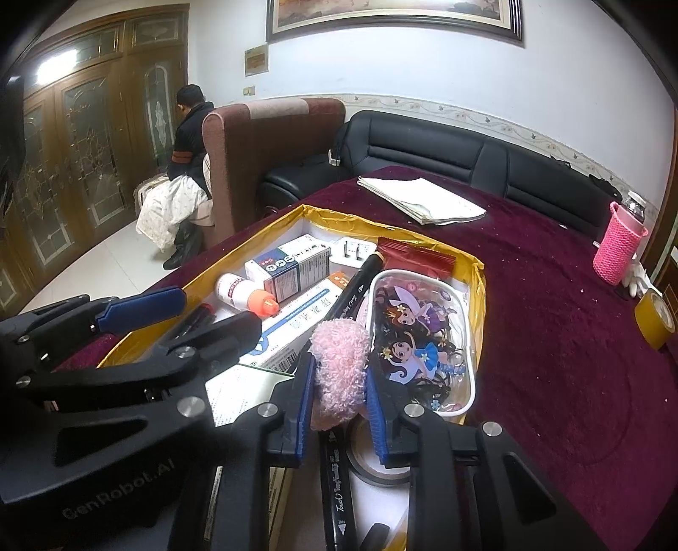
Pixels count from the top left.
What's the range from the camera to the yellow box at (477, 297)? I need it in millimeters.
202
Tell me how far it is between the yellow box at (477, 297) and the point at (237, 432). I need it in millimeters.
208
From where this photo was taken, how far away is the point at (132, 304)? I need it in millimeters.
110
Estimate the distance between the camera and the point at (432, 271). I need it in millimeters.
243
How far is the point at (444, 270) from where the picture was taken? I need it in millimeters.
250
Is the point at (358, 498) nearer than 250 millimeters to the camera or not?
Yes.
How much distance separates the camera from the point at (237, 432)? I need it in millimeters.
64
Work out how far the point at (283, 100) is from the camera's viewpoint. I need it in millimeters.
1120
